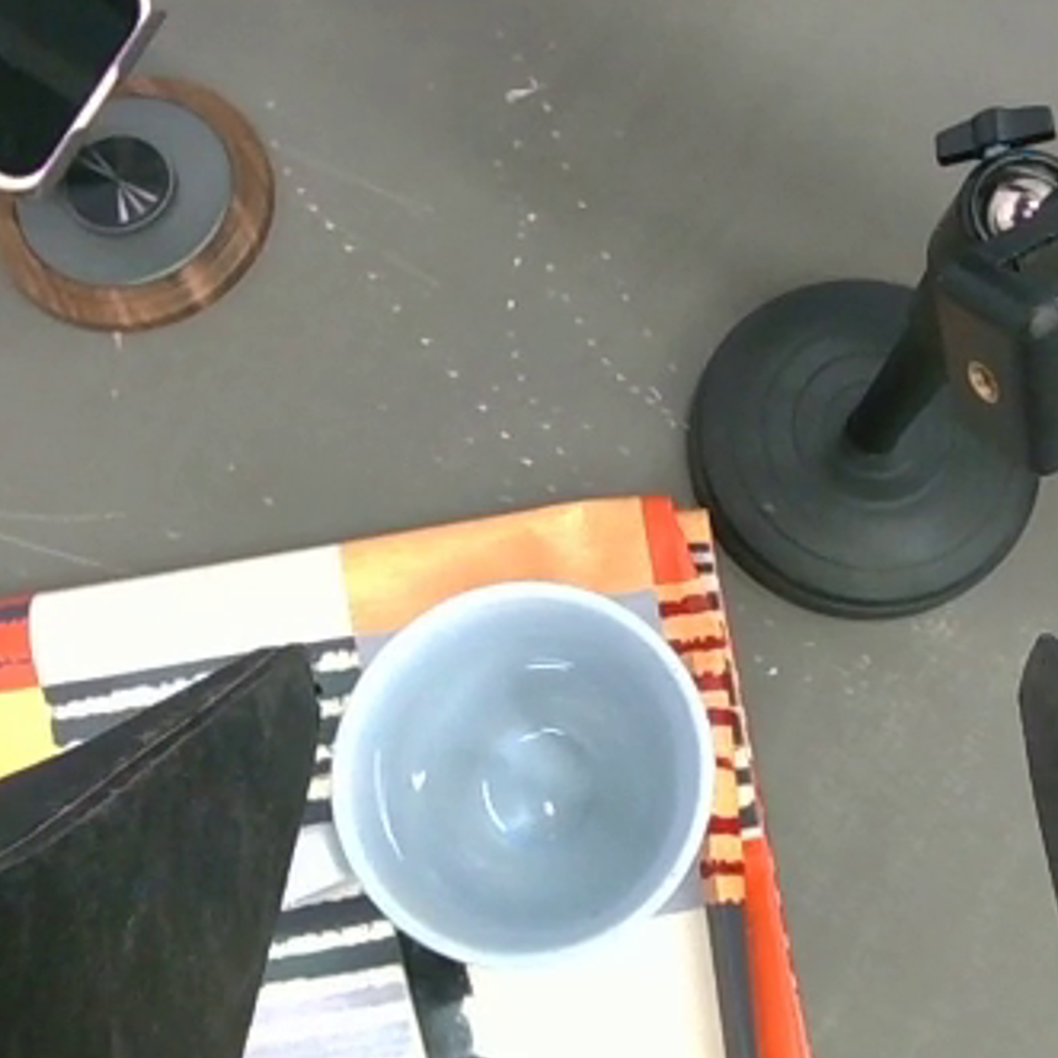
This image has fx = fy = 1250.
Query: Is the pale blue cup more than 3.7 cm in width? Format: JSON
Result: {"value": true}
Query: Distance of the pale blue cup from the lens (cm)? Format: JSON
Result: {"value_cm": 35.5}
